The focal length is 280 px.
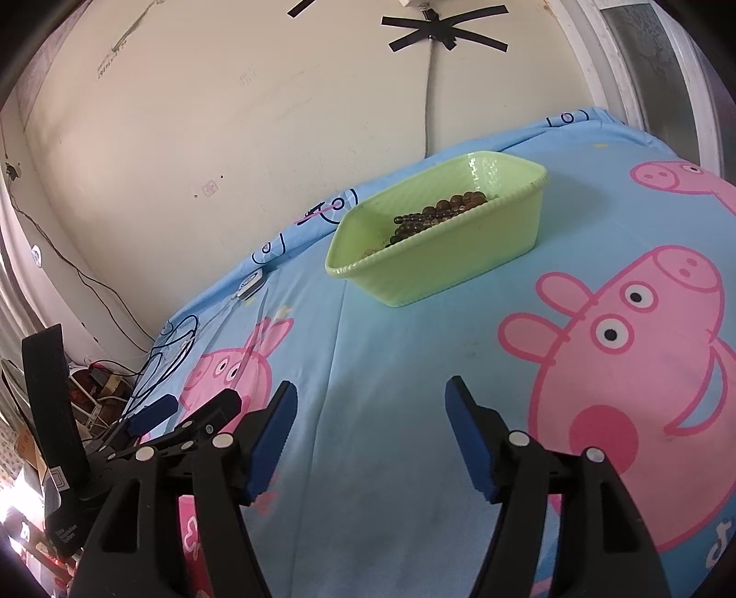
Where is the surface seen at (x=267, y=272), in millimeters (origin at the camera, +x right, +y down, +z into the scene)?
(-192, -80, 499)

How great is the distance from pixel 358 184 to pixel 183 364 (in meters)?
0.433

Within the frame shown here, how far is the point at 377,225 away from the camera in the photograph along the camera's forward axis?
307 mm

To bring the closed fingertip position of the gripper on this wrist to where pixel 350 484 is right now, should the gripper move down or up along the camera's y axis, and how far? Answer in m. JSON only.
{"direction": "down", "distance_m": 0.048}

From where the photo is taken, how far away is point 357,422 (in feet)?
0.501

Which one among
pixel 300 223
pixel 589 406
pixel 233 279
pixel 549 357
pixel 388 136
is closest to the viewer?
pixel 589 406

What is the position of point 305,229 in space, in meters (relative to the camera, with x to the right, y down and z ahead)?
(-0.111, -0.145, 0.457)

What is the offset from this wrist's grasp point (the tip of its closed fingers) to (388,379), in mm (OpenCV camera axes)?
(10, 2, 36)

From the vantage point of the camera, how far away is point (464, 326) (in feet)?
0.536

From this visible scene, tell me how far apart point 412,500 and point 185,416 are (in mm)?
296

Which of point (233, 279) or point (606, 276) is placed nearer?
point (606, 276)

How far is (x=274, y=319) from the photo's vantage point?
32.2cm

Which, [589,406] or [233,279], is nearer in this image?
[589,406]

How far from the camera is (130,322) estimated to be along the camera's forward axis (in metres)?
0.651

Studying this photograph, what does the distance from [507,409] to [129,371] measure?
947 mm

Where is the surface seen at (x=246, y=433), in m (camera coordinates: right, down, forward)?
(-0.040, 0.038, 0.080)

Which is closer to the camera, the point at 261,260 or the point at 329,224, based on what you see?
the point at 329,224

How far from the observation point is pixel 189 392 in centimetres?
31.1

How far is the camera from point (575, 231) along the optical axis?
0.164 m

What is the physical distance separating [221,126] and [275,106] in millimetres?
111

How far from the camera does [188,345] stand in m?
0.475

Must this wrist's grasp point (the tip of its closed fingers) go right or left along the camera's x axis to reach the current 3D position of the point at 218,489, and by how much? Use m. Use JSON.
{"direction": "left", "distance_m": 0.039}

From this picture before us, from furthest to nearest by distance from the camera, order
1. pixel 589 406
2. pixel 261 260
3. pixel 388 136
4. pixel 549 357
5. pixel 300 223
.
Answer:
pixel 261 260
pixel 300 223
pixel 388 136
pixel 549 357
pixel 589 406

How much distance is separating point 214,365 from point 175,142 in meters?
0.441

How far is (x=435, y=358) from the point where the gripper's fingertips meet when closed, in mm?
48

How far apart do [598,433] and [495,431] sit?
0.053 m

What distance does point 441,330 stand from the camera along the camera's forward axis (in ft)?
0.563
